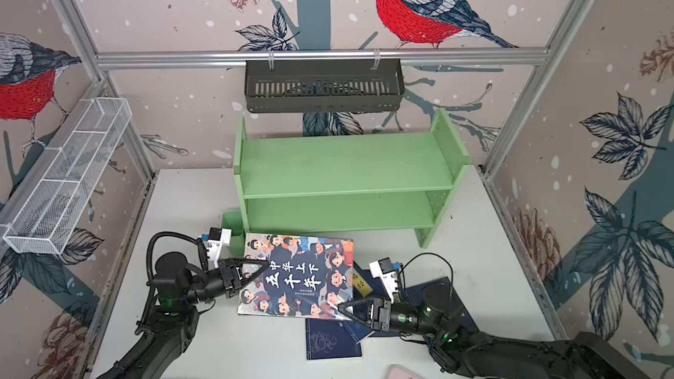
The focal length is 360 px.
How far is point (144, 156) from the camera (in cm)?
121.1
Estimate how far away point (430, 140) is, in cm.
92.5
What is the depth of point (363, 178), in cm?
117.9
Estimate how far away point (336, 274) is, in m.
0.761
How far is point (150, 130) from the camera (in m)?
1.138
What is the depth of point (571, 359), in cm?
48.0
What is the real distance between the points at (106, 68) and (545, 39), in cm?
116.2
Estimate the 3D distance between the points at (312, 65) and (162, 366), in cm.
75.7
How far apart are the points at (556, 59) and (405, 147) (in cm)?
46.9
